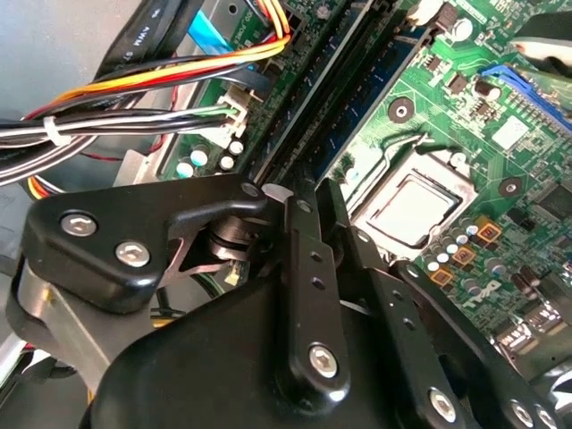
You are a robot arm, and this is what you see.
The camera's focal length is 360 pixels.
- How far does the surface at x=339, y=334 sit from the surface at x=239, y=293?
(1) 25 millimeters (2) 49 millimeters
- 1
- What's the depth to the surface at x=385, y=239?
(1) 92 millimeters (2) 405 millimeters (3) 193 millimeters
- 3
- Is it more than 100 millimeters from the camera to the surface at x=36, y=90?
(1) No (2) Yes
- 2
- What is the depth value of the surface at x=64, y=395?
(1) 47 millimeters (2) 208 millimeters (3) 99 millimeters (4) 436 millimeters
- 2
